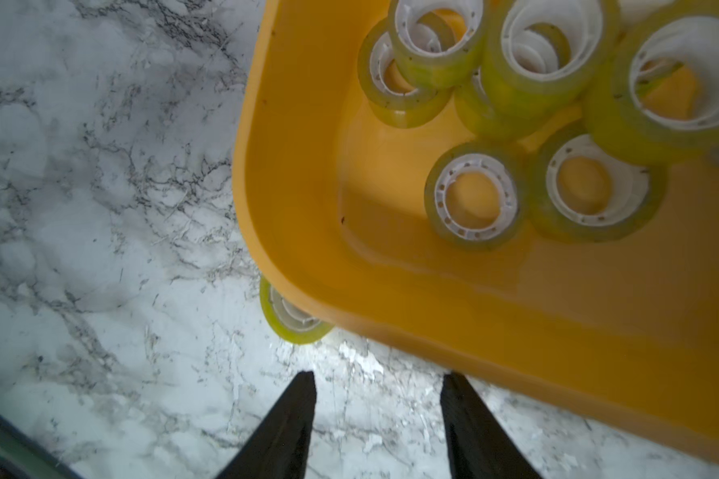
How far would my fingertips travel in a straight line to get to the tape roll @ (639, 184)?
Roughly 12.7 cm.
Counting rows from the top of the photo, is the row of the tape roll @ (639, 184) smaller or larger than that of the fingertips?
The row number is smaller for the tape roll @ (639, 184).
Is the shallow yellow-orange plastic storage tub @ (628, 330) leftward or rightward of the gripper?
Going by the photo, right.
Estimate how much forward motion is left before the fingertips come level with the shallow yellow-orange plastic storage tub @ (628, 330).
Roughly 3.0 cm.
